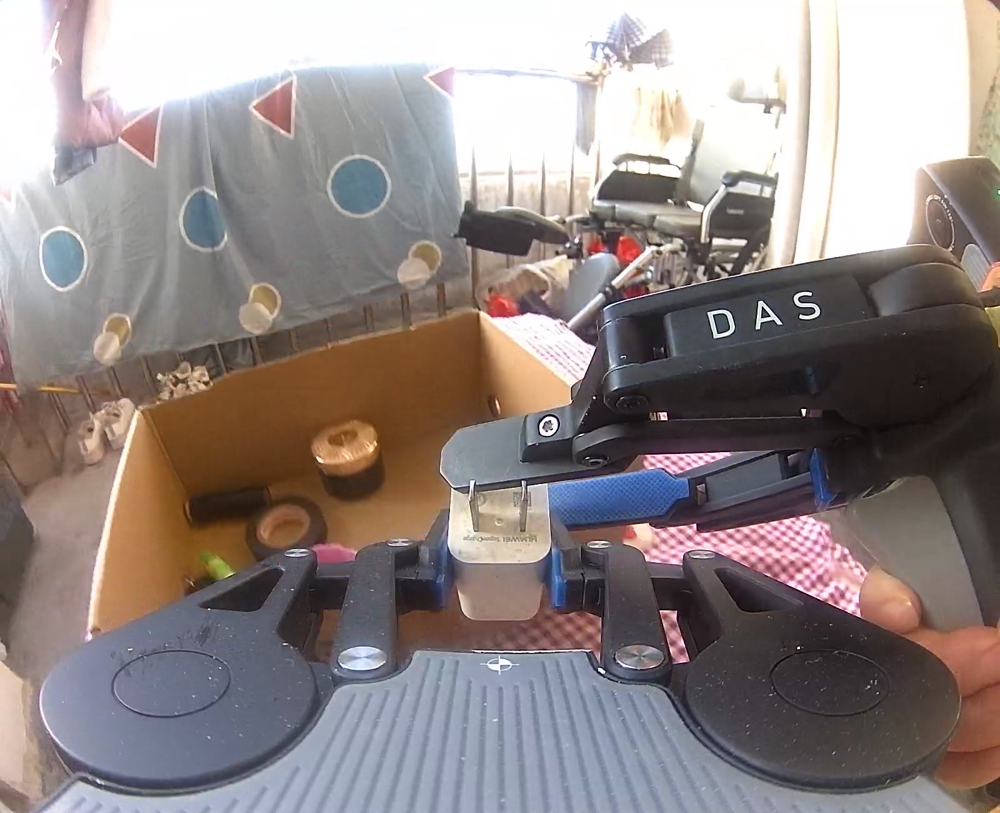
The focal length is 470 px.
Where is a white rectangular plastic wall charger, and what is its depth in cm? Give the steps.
Position in the image: (499, 551)
Edges: (450, 552), (549, 552)
Span in pixels = 549 - 450 = 99 px
Physical span ≈ 2.4 cm
Distance = focal length * physical span / span in pixels = 470 * 2.4 / 99 = 11.4 cm
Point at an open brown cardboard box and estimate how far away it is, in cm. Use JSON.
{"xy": [400, 369], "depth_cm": 37.1}
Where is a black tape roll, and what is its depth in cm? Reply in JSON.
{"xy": [286, 524], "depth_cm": 31.9}
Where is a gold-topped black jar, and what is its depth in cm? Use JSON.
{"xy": [347, 458], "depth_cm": 33.4}
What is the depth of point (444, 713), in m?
0.05
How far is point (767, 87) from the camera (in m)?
1.08
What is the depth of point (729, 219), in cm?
105.6
